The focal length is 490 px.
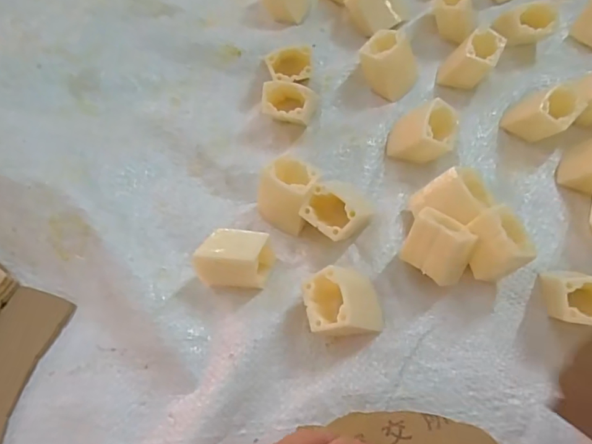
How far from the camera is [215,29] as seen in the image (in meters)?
0.413

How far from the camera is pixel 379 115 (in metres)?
0.375

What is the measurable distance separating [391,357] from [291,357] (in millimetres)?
59

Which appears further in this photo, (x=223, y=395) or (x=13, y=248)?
(x=13, y=248)

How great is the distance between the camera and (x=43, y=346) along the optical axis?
30.5 centimetres

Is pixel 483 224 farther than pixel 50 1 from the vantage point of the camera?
No

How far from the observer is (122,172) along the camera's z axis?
1.137 ft

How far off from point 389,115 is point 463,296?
15.0 cm

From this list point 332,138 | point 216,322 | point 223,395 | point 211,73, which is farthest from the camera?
point 211,73

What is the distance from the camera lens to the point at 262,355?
11.36 inches

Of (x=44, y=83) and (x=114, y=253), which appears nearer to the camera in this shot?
(x=114, y=253)

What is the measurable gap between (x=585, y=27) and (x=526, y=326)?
26.3 cm

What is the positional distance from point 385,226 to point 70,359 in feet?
0.711

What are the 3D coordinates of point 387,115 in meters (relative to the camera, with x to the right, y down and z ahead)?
(0.070, -0.082, 0.374)

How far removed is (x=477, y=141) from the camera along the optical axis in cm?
35.8

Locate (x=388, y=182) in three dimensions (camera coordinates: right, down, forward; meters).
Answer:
(0.065, -0.028, 0.346)

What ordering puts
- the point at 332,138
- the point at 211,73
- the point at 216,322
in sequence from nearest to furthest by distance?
the point at 216,322 < the point at 332,138 < the point at 211,73

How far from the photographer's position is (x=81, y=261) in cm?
31.8

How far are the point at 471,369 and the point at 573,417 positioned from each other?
58 millimetres

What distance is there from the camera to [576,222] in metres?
0.321

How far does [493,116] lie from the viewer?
0.367 meters

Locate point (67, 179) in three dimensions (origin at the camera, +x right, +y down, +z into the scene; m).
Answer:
(-0.154, -0.029, 0.330)

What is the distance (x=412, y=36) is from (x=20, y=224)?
333 millimetres
